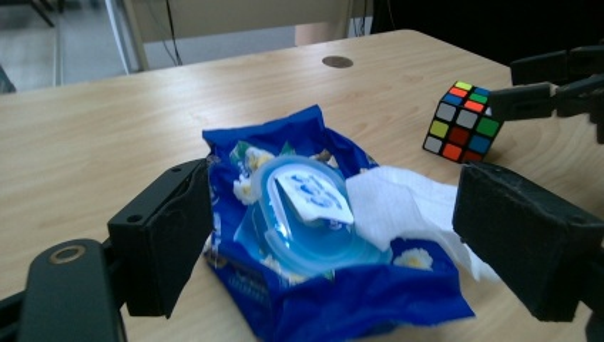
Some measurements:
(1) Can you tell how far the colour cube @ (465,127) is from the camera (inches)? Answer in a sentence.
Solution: The depth of the colour cube @ (465,127) is 11.1 inches.
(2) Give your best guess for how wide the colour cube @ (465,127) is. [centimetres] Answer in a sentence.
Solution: Measured across, the colour cube @ (465,127) comes to 5.3 centimetres.
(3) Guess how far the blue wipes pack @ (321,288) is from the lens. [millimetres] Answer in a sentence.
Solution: Along the camera's viewing axis, the blue wipes pack @ (321,288) is 152 millimetres out.
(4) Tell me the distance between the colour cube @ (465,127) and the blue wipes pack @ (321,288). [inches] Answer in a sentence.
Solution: The vector from the colour cube @ (465,127) to the blue wipes pack @ (321,288) has a length of 8.5 inches.
